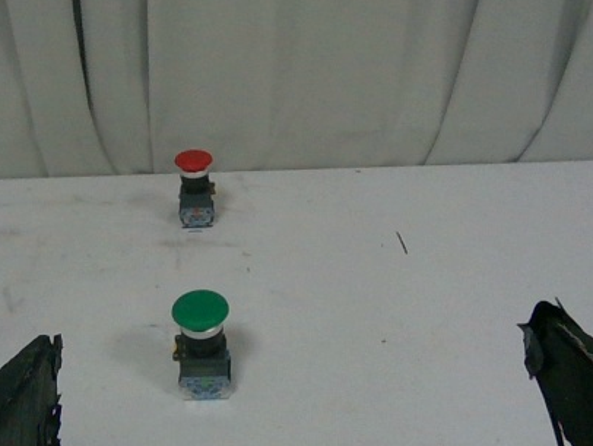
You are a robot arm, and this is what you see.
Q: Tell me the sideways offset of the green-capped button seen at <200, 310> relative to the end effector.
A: 2.5 centimetres left, more or less.
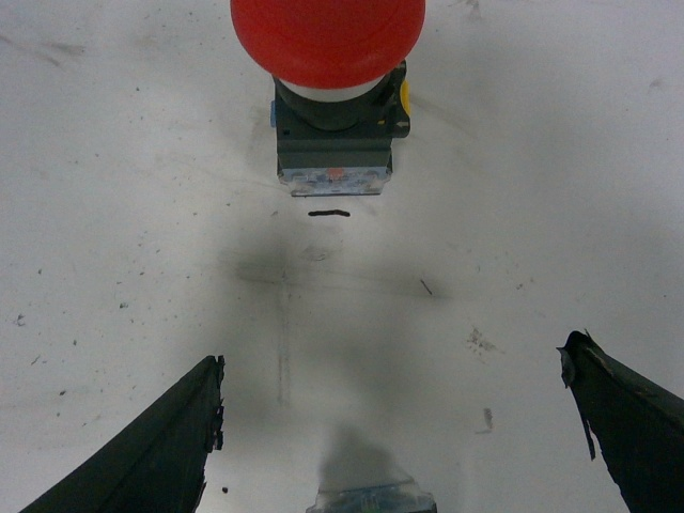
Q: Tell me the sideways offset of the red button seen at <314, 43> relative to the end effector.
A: 1.3 centimetres left, more or less.
